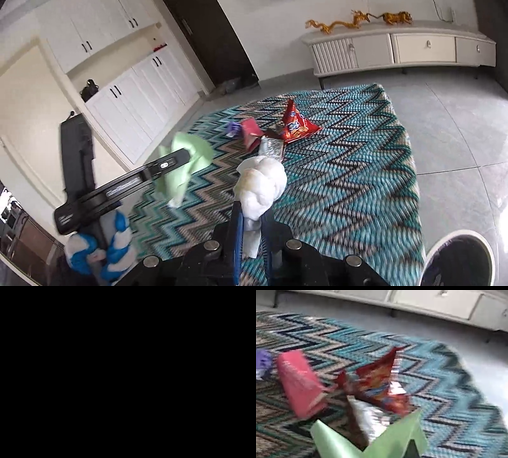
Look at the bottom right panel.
Q1. Measure the width of the pink packet near (x=299, y=386) from the image. Answer in mm. Digits only.
A1. 41

Q2. How far is the pink packet near (x=299, y=386) from me, looking through this camera, in mm? Digits only.
A2. 281

Q3. Estimate how far the red snack bag near (x=381, y=386) lies from the pink packet near (x=299, y=386) in the physical scene. Answer in mm. Digits only.
A3. 88

